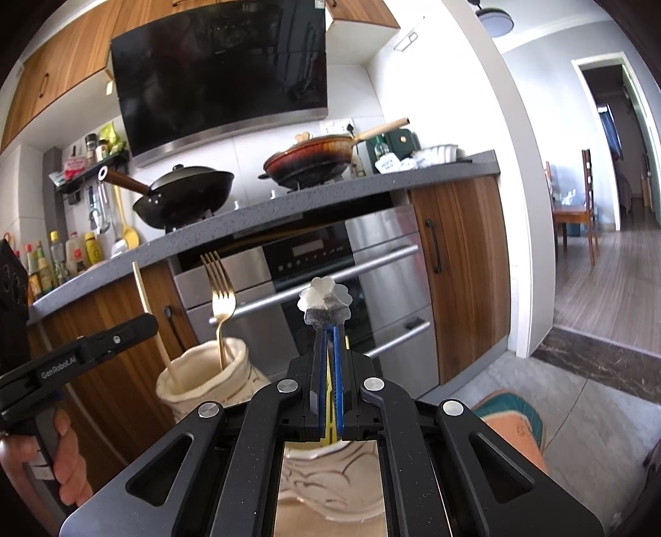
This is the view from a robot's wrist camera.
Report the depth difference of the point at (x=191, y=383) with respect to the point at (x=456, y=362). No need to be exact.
Looks like -589mm.
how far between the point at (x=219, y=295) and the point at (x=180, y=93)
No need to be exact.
Straight line: 986mm.
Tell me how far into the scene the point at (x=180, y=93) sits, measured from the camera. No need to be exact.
Somewhere near 673mm.
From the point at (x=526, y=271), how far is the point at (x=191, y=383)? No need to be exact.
Roughly 1009mm in a straight line.
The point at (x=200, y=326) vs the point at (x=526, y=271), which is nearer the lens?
That would be the point at (x=200, y=326).
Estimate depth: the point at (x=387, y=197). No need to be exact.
I'd estimate 693mm.
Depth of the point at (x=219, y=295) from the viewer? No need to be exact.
It's 208mm away.
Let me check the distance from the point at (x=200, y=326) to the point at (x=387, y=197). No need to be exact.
It comes to 585mm.
